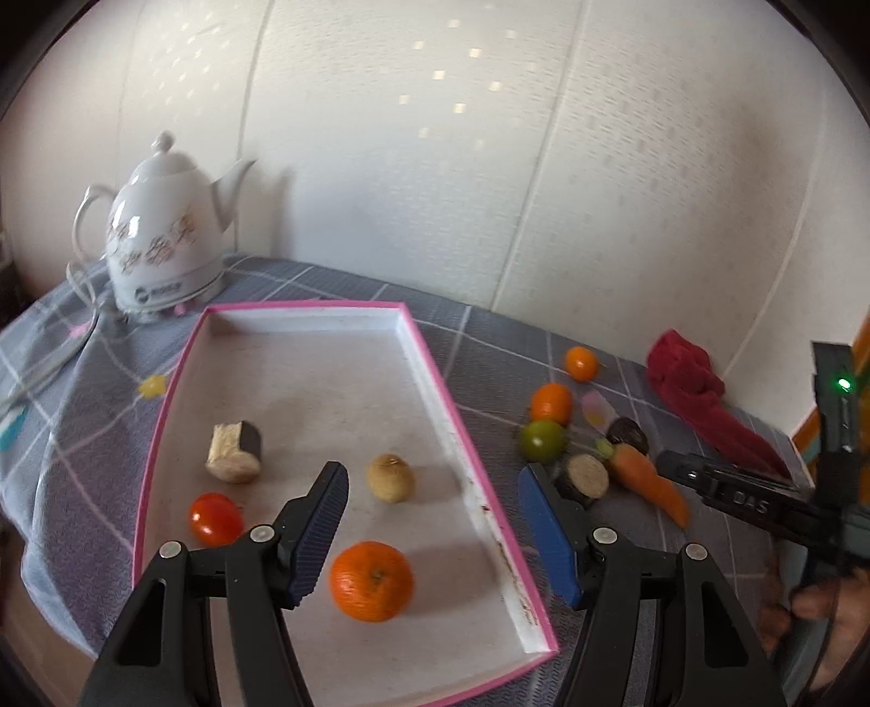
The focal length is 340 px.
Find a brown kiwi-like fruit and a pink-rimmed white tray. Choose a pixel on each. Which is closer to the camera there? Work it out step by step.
Brown kiwi-like fruit: pixel (390, 477), depth: about 17.6 cm
Pink-rimmed white tray: pixel (457, 429), depth: about 20.6 cm
Comparison: 17.6 < 20.6
Answer: brown kiwi-like fruit
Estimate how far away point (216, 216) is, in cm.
27.3
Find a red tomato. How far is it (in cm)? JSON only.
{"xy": [215, 519], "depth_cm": 12.8}
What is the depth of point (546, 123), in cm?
26.5
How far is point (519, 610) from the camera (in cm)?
13.9
